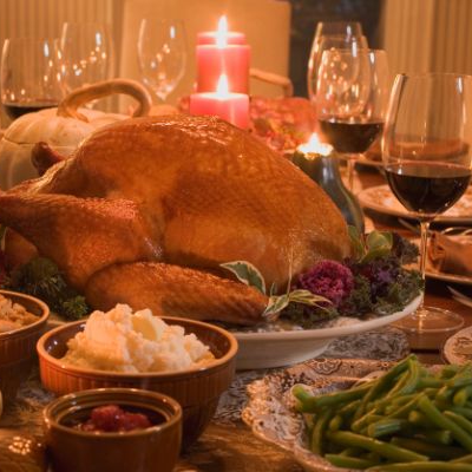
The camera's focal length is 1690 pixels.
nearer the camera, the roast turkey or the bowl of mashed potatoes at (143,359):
bowl of mashed potatoes
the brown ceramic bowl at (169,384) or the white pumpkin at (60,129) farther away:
white pumpkin
